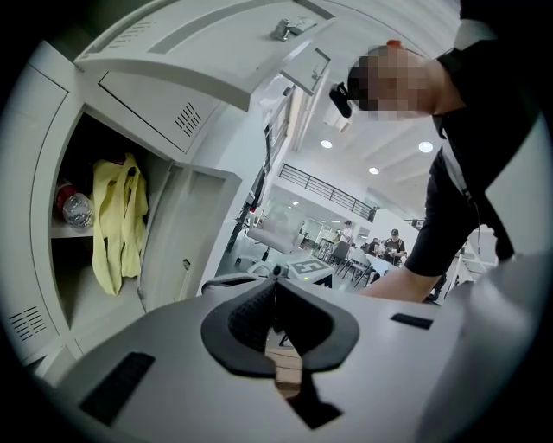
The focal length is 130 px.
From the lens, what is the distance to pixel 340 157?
17.581 feet

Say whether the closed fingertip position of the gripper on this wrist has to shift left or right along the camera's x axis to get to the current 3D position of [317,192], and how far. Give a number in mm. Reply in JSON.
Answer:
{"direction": "right", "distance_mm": 1992}

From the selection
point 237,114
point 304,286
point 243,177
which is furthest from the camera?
point 243,177

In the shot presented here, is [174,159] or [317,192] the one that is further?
[317,192]

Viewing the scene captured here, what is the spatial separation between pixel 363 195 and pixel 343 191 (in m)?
1.06

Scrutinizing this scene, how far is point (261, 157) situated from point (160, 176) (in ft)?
2.10

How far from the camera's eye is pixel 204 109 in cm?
26.5

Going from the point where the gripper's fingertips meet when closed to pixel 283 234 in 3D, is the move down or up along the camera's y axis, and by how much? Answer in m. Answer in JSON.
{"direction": "down", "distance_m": 0.132}

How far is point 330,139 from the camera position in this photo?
476.5 cm

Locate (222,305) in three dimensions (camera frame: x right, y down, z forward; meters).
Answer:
(-0.030, 0.050, 0.064)

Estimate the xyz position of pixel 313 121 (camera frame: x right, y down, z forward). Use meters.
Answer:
(1.489, -3.773, 4.265)

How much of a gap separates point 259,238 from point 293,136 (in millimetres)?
5610

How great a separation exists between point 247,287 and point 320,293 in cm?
5.2

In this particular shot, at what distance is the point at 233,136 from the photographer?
380mm

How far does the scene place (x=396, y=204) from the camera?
5267 millimetres

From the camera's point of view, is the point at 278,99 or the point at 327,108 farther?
the point at 327,108

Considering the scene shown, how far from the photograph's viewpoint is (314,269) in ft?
0.61

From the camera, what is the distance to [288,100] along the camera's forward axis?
3319 mm

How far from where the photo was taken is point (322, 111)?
11.987 feet

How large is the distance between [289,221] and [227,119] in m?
1.30

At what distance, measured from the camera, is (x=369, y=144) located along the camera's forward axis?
4.00m

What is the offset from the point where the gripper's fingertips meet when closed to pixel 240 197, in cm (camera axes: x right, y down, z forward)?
(-21.3, -18.0, 65.3)

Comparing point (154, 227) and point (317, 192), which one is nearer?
point (154, 227)

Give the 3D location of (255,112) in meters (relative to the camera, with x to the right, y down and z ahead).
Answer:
(-0.074, -0.409, 0.415)

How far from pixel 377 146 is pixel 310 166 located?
298.5 cm

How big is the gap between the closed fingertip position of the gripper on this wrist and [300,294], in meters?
0.03

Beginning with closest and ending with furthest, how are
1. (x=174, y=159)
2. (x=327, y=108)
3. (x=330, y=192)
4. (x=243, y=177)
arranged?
(x=174, y=159) → (x=243, y=177) → (x=327, y=108) → (x=330, y=192)
